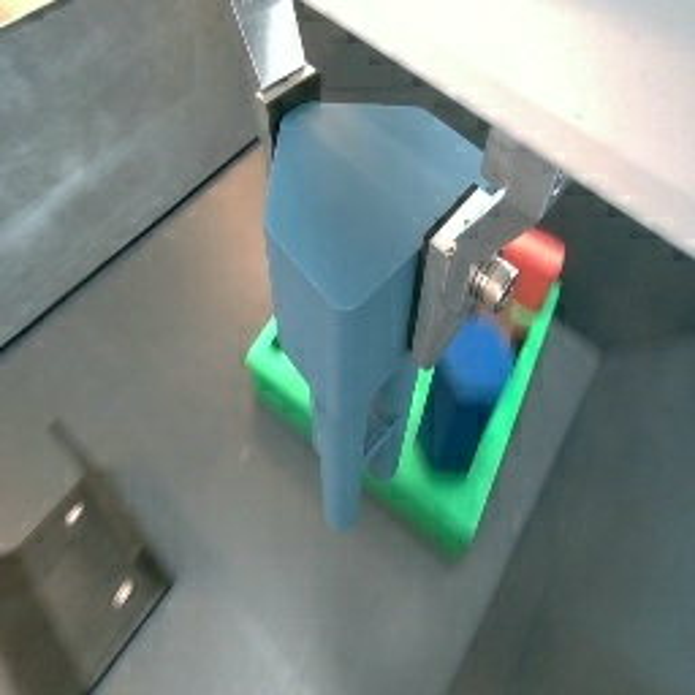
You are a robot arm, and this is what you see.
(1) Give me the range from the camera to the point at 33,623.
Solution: 32.8 cm, roughly.
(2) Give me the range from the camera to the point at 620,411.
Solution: 39.1 cm, roughly.
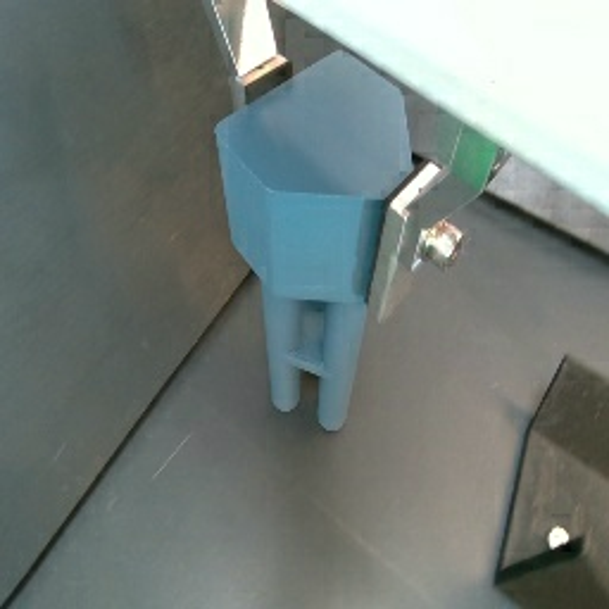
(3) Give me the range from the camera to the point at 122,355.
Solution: 22.2 cm, roughly.
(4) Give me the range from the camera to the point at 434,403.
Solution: 24.6 cm, roughly.
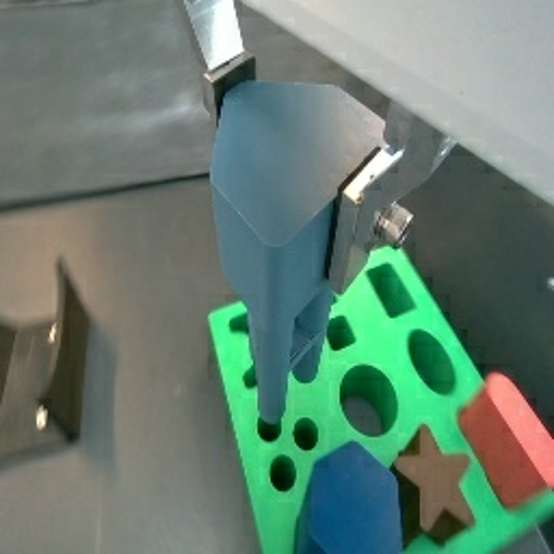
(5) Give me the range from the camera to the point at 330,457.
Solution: 18.1 cm, roughly.
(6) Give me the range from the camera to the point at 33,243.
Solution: 45.4 cm, roughly.
